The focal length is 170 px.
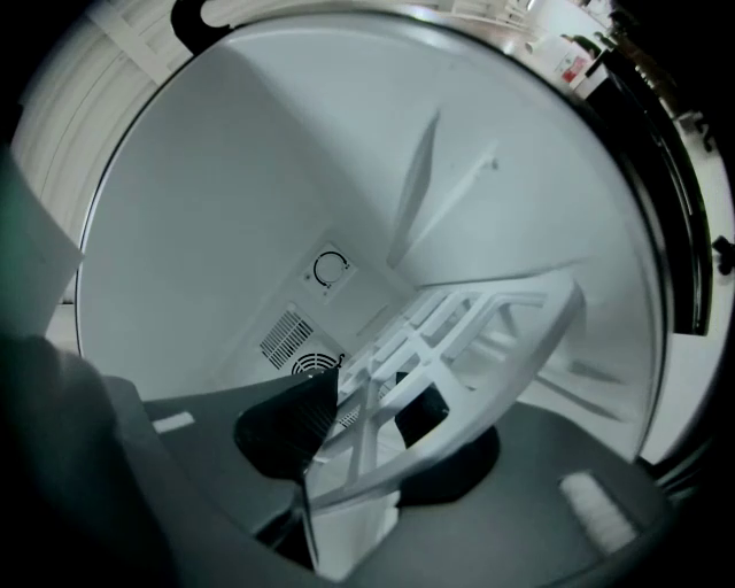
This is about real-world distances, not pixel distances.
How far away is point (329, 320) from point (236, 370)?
0.193 metres

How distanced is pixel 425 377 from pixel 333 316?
0.169m

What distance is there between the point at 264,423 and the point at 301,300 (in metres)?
0.189

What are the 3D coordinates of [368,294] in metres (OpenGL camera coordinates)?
(-0.001, -0.007, -0.218)

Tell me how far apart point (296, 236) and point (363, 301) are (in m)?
0.122

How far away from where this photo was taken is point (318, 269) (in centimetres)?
22.1

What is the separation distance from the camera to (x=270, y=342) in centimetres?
22.8

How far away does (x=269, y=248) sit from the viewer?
0.211 meters

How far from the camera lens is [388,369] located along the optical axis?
94 millimetres

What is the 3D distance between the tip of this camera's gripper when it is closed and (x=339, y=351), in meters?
0.121

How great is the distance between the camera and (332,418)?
8.5 centimetres

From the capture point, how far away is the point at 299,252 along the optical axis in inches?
8.62

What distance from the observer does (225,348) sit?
8.98 inches

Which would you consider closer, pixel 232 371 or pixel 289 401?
pixel 289 401

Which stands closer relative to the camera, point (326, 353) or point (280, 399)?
point (280, 399)

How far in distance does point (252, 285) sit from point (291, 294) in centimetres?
6.0

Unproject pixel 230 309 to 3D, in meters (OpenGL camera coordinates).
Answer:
(-0.205, -0.031, -0.216)

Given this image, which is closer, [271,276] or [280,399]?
[280,399]

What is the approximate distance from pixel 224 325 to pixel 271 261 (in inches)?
5.11

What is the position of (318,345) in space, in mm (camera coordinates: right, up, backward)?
(-68, -76, -222)

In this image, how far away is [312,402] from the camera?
0.071m

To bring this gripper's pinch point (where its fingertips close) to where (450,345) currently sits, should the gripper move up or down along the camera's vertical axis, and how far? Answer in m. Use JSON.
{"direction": "up", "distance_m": 0.029}

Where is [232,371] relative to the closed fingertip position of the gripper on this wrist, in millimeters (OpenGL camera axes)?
(-222, -87, -125)

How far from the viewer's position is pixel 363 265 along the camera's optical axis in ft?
0.711

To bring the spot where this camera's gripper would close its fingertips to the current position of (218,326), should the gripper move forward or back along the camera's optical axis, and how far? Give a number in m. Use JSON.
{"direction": "forward", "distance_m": 0.109}
